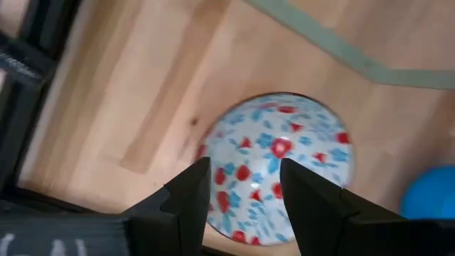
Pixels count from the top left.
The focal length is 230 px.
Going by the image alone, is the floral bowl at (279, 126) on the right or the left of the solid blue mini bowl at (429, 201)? left
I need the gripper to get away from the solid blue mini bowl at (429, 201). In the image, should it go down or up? up
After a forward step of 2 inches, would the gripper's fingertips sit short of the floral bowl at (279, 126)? Yes
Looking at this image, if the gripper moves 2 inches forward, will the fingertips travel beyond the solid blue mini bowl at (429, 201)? No
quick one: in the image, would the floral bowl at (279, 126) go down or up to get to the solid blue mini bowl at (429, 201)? down
